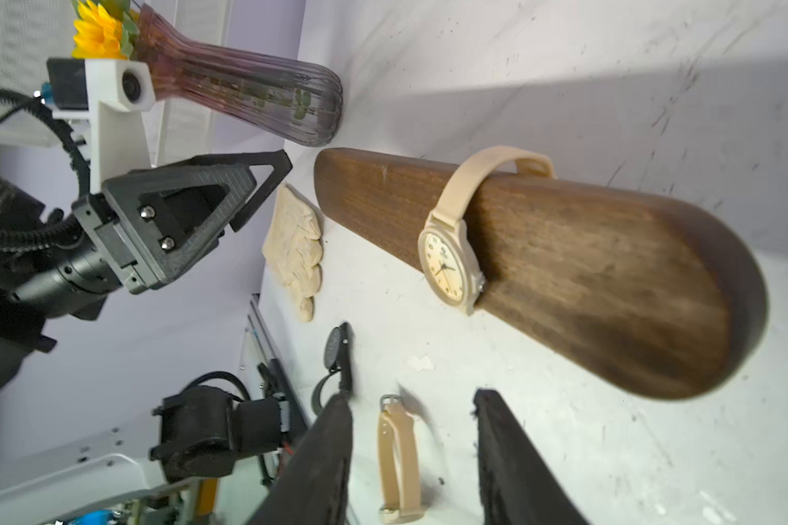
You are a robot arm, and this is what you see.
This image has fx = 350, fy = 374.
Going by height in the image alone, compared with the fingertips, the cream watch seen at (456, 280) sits higher.
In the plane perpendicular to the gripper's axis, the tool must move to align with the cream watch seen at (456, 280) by 1.6 cm right and 0.7 cm up.
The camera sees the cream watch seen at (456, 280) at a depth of 13.3 cm.
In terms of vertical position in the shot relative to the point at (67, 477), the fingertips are further up.
